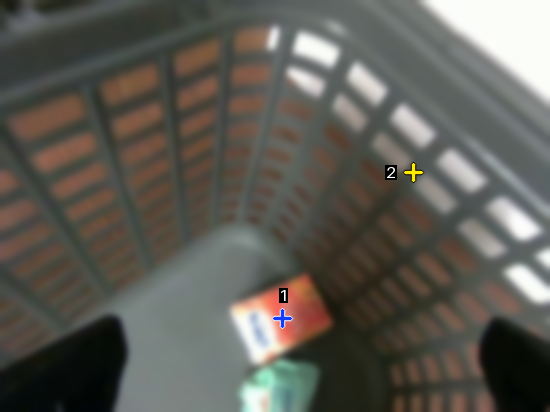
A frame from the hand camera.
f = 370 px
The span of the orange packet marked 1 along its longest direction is 7.6 cm.
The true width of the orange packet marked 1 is 5.2 cm.
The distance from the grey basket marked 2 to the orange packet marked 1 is 17.4 cm.
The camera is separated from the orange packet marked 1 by 31.5 cm.
